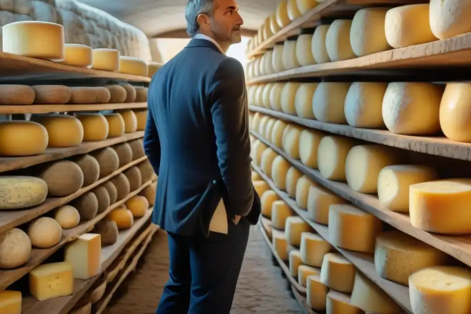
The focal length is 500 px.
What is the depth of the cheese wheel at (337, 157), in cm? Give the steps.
Opposite edges: (335, 135), (335, 180)
True size ≈ 21.6 cm
Size in the image = 180 - 135 = 45 px
Distance = focal length × true size / size in the image = 500 × 21.6 / 45 = 240.0 cm
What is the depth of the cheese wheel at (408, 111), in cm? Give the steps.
Opposite edges: (381, 107), (439, 107)
True size ≈ 19.2 cm
Size in the image = 439 - 381 = 58 px
Distance = focal length × true size / size in the image = 500 × 19.2 / 58 = 165.5 cm
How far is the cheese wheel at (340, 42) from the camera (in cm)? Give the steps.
Opposite edges: (340, 19), (340, 60)
True size ≈ 18.4 cm
Size in the image = 60 - 19 = 41 px
Distance = focal length × true size / size in the image = 500 × 18.4 / 41 = 224.4 cm
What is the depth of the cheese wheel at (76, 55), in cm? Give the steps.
Opposite edges: (64, 55), (92, 55)
True size ≈ 14.4 cm
Size in the image = 92 - 64 = 28 px
Distance = focal length × true size / size in the image = 500 × 14.4 / 28 = 257.1 cm
